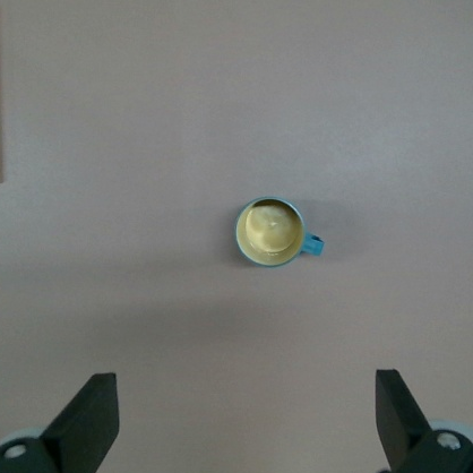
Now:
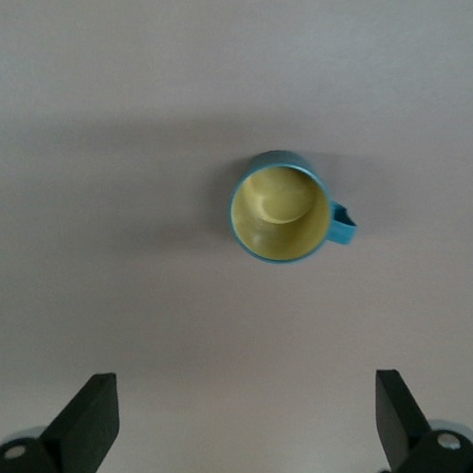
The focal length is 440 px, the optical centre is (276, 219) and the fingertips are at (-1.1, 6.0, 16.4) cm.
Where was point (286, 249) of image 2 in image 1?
[276, 255]
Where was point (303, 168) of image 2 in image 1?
[288, 202]
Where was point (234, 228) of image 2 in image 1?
[238, 238]
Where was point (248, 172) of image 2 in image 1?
[247, 205]
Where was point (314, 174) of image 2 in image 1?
[295, 208]
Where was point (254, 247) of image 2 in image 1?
[252, 256]
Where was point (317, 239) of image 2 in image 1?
[296, 250]
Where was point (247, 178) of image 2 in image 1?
[247, 208]
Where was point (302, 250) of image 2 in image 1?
[286, 258]
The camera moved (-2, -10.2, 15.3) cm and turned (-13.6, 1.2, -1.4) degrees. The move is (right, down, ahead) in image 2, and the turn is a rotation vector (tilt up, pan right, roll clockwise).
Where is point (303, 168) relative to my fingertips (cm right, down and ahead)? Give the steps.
Match in image 1: (288, 202)
Lens distortion: small
With the camera's turn undone = (288, 202) rotated by (13.6, -1.2, 1.4) degrees = (281, 95)
Disparity in y = 95 − 168 = -73 px
Pixels from centre = 95 − 219 = -124 px
Depth = (focal length × move down − pixels from centre × move ahead) / disparity = (440 × (-10.2) − (-124) × 15.3) / (-73) = (-4488 − (-1897.2)) / (-73) = -2590.8 / (-73) = 35.5 cm
Right of the camera = (x − centre x) × depth / focal length = (303 − 276) × 35.5 / 440 = 2.2 cm
Down from the camera = (y − centre y) × depth / focal length = (168 − 219) × 35.5 / 440 = -4.1 cm
From the fingertips = (right, down, depth) − fingertips = (2.2, -4.1, 35.5) − (-1.1, 6.0, 16.4) = (3.3, -10.1, 19.1) cm
Between the fingers? no
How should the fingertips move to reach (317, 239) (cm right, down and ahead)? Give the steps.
Match in image 1: (296, 250)
Lens distortion: small
With the camera's turn undone = (296, 250) rotated by (13.6, -1.2, 1.4) degrees = (287, 145)
Disparity in y = 145 − 239 = -94 px
Pixels from centre = 145 − 219 = -74 px
Depth = (focal length × move down − pixels from centre × move ahead) / disparity = (440 × (-10.2) − (-74) × 15.3) / (-94) = (-4488 − (-1132.2)) / (-94) = -3355.8 / (-94) = 35.7 cm
Right of the camera = (x − centre x) × depth / focal length = (317 − 276) × 35.7 / 440 = 3.3 cm
Down from the camera = (y − centre y) × depth / focal length = (239 − 219) × 35.7 / 440 = 1.6 cm
From the fingertips = (right, down, depth) − fingertips = (3.3, 1.6, 35.7) − (-1.1, 6.0, 16.4) = (4.4, -4.4, 19.3) cm
Between the fingers? no
